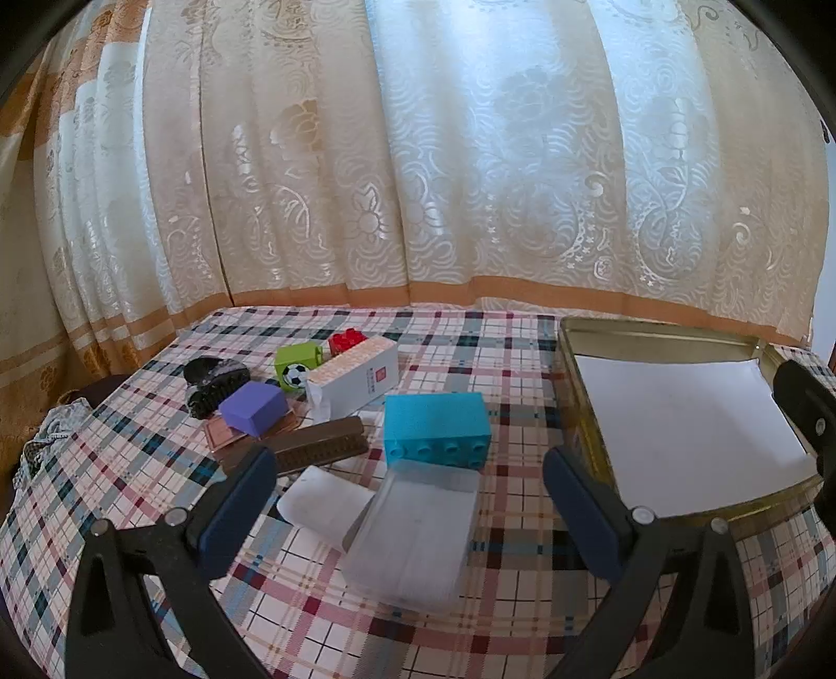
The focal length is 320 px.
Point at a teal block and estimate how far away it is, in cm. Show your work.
Pixel: (437, 426)
Opposite edges: (384, 431), (490, 431)
Apparent span = 490 − 384 = 106 px
Physical span ≈ 6.3 cm
Depth = focal length × physical span / apparent span = 320 × 6.3 / 106 = 19.0 cm
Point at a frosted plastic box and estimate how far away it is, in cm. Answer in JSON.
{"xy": [413, 533], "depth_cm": 13.5}
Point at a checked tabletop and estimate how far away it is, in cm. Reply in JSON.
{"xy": [523, 335], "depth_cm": 33.3}
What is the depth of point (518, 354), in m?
0.30
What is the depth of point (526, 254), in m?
0.36
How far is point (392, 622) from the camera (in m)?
0.11
